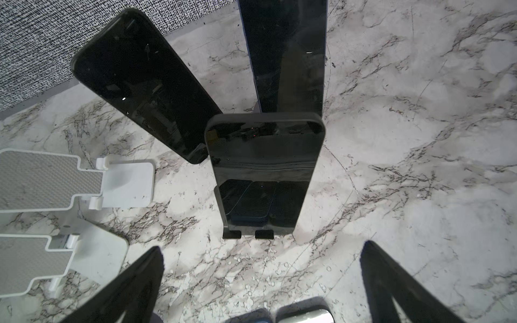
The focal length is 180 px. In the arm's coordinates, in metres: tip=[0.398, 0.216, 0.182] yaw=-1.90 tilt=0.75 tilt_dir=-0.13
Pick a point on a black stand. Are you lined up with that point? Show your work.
Black stand: at (232, 234)
Spot straight below the gripper: (266, 231)
Error right in the picture: about -0.038 m
Error up in the picture: about -0.003 m
Picture right, in the arm's axes = (cos(yaw), sin(yaw)) = (cos(-1.90), sin(-1.90)) = (-0.323, -0.946)
Picture up, in the arm's axes = (-sin(yaw), cos(yaw)) = (0.946, -0.323)
Move = error right * picture right + error up * picture up = -0.038 * (-0.323, -0.946) + (-0.003) * (0.946, -0.323) = (0.009, 0.037) m
New position = tip + move = (0.398, 0.216) + (0.009, 0.037) = (0.407, 0.253) m
Distance to move = sqrt(0.009^2 + 0.037^2) = 0.038 m
Lined up (within 0.02 m)? 0.038 >= 0.02, so no
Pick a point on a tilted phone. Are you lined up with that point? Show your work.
Tilted phone: at (140, 84)
Spot straight below the gripper: (266, 231)
Error right in the picture: about -0.102 m
Error up in the picture: about 0.124 m
Picture right, in the arm's axes = (cos(yaw), sin(yaw)) = (cos(-1.90), sin(-1.90)) = (-0.323, -0.946)
Picture up, in the arm's axes = (-sin(yaw), cos(yaw)) = (0.946, -0.323)
Move = error right * picture right + error up * picture up = -0.102 * (-0.323, -0.946) + 0.124 * (0.946, -0.323) = (0.150, 0.056) m
New position = tip + move = (0.398, 0.216) + (0.150, 0.056) = (0.548, 0.272) m
Distance to move = sqrt(0.150^2 + 0.056^2) = 0.160 m
Lined up (within 0.02 m)? 0.160 >= 0.02, so no
